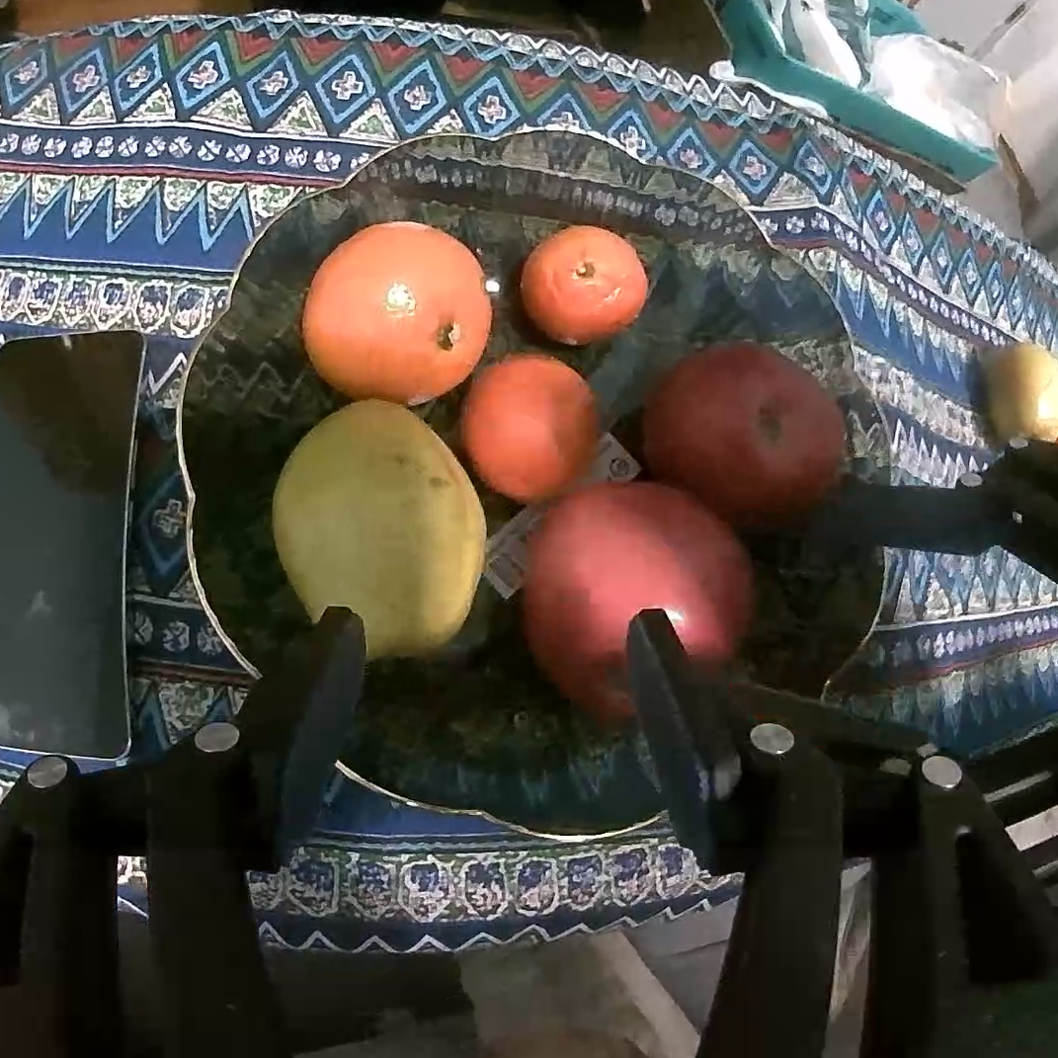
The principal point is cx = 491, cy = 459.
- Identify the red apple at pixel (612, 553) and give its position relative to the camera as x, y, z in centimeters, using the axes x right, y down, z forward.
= (3.2, 2.4, 15.7)
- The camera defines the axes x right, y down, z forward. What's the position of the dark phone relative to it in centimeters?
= (-16.3, 0.2, 18.3)
